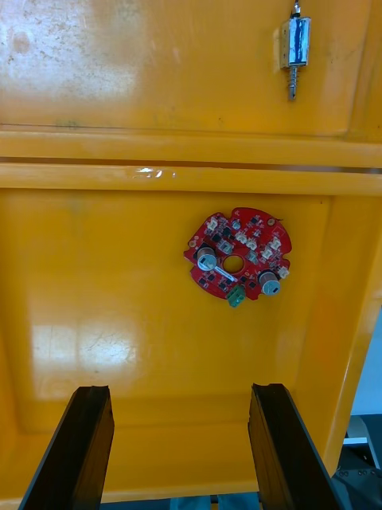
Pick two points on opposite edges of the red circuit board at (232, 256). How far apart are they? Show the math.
True size: about 9.1 cm
Edges: (198, 284), (279, 220)
Apparent size = sqrt((279 - 198)^2 + (284 - 220)^2) = 103 px
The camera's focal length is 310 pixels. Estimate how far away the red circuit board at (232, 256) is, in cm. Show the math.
Distance from the camera = focal length * true size / apparent size = 310 * 9.1 / 103 = 27.4 cm
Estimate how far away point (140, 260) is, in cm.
28.1
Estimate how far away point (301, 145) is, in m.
0.196
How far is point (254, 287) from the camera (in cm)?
29.2
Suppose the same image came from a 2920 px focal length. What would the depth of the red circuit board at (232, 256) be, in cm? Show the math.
Distance from the camera = focal length * true size / apparent size = 2920 * 9.1 / 103 = 258.0 cm
